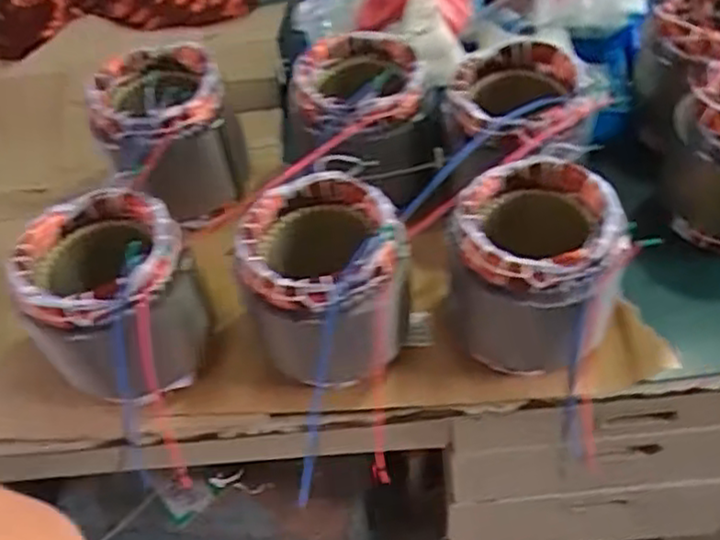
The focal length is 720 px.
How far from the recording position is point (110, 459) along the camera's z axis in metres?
0.752

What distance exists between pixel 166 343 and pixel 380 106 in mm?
313

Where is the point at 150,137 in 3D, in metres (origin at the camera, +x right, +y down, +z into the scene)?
(-0.218, -0.138, 0.766)

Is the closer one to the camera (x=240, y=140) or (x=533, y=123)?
(x=533, y=123)

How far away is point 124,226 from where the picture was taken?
0.678 meters

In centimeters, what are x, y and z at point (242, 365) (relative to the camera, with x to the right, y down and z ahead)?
(-11.9, 9.8, 73.3)

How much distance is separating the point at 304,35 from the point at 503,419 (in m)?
0.553

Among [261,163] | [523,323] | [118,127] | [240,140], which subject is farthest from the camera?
[261,163]

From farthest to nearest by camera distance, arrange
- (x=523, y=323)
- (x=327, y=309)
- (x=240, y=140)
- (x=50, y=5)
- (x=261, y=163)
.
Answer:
1. (x=50, y=5)
2. (x=261, y=163)
3. (x=240, y=140)
4. (x=523, y=323)
5. (x=327, y=309)

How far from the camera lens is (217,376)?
2.404 feet

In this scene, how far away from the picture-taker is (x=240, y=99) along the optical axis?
3.284 ft

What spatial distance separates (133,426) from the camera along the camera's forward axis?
70.8cm

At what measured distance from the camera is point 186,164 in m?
0.798

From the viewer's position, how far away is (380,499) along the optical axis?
1.264 meters

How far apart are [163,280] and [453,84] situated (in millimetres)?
357

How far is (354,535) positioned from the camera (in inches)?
39.75

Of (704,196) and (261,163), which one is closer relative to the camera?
(704,196)

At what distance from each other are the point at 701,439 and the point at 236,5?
916 millimetres

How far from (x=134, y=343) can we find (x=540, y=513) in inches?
25.26

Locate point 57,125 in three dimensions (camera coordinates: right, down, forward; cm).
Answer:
(-40.7, -19.4, 99.8)

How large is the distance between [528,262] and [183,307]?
298mm

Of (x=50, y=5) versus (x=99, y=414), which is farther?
(x=50, y=5)

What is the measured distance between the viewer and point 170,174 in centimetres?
81.2
